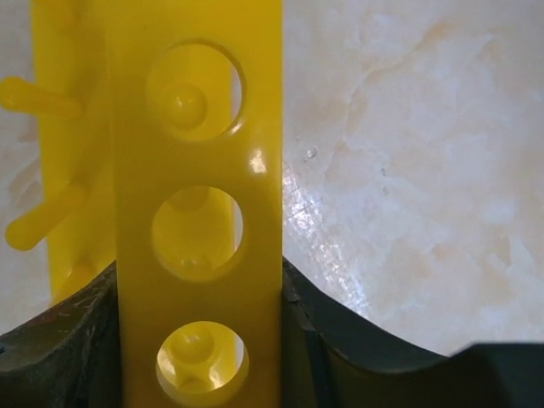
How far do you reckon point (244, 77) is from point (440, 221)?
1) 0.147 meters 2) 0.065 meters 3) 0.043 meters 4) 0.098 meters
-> 1)
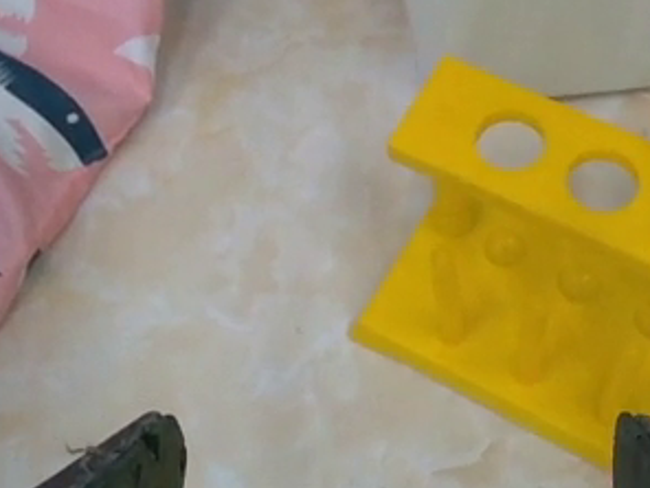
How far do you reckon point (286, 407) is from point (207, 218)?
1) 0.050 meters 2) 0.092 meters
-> 2)
